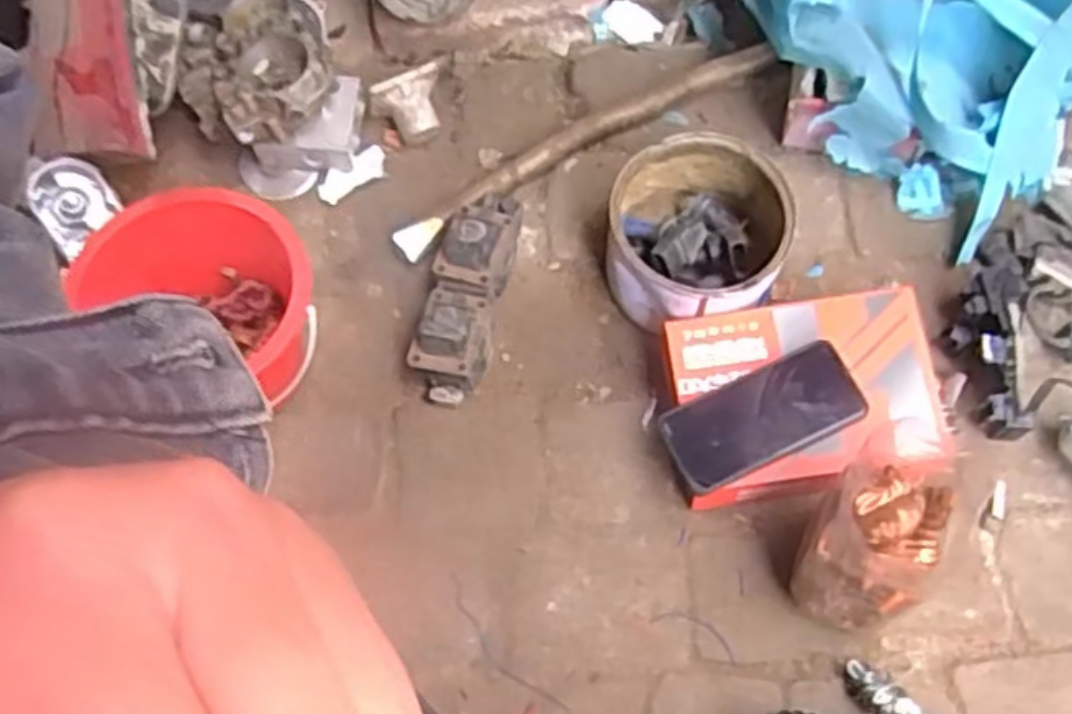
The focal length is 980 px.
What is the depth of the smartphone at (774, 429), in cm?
78.6
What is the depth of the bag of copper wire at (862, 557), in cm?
74.2
